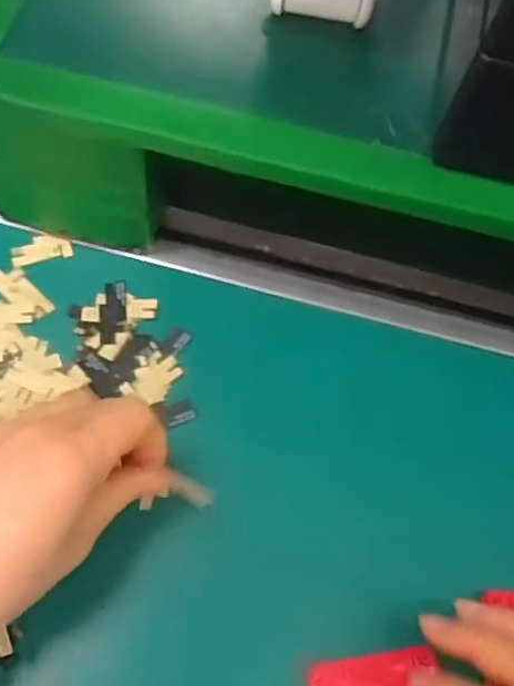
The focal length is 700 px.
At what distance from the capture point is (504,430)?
408mm

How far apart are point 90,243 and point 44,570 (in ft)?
0.685

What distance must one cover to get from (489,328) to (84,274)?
23.1 cm

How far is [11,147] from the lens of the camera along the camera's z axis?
34.5 cm

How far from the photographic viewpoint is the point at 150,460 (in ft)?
0.982

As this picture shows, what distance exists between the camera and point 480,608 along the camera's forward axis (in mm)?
304

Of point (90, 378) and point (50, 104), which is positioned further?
point (90, 378)

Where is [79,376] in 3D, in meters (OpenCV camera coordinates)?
(-0.096, 0.019, 0.369)

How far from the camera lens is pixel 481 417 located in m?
0.408

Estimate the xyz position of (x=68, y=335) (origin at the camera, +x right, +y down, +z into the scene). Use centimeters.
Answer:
(-10.5, -0.3, 38.0)

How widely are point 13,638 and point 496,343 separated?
301 mm

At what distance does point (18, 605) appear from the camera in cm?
24.6

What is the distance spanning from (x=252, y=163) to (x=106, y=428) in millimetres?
142

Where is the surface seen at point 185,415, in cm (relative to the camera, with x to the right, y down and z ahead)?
(-3.9, 4.0, 36.8)

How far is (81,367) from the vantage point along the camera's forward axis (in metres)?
0.371

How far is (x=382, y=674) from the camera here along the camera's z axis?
12.45 inches

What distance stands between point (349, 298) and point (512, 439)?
4.83 inches

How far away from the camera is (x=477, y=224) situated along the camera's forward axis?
33.3cm

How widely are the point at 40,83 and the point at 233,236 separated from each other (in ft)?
0.466
